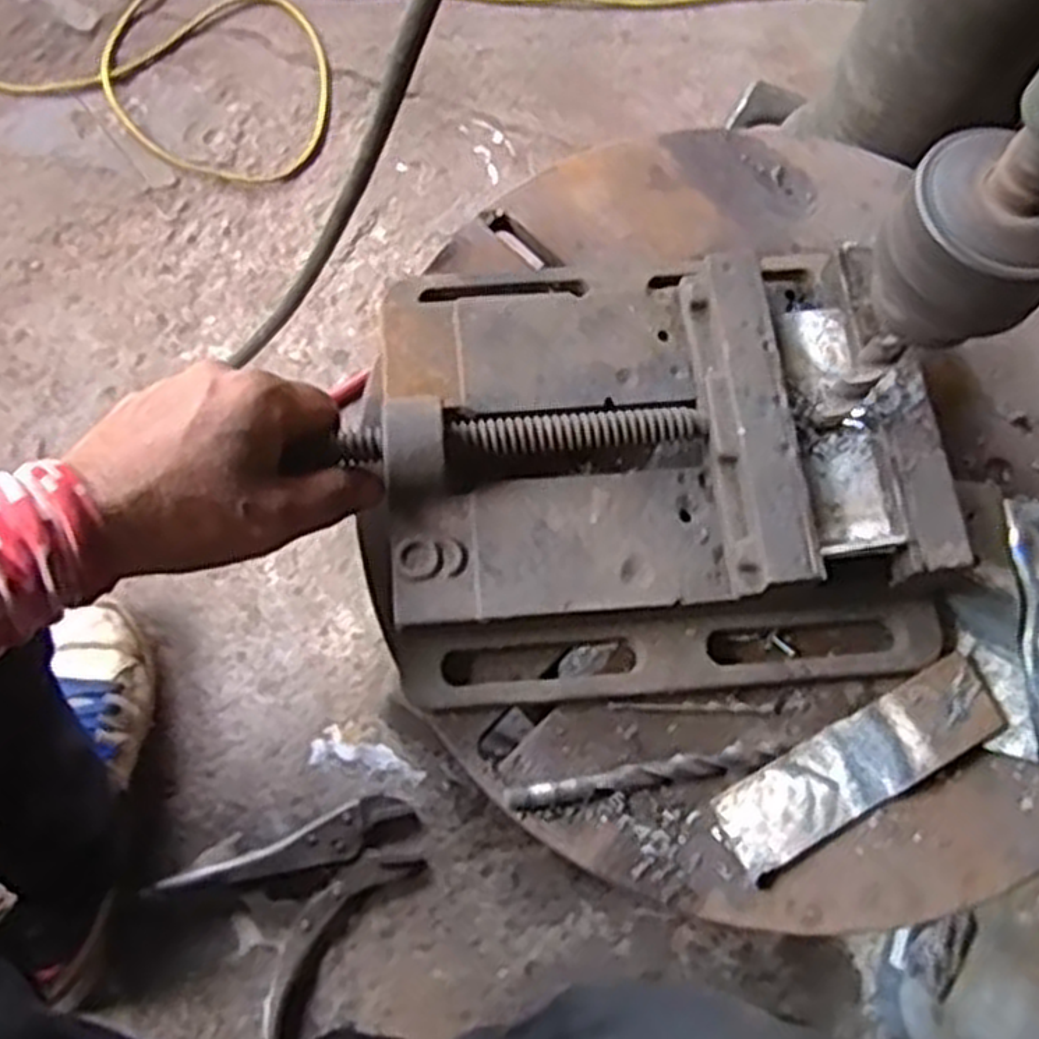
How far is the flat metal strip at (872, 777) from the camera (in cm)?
44.1
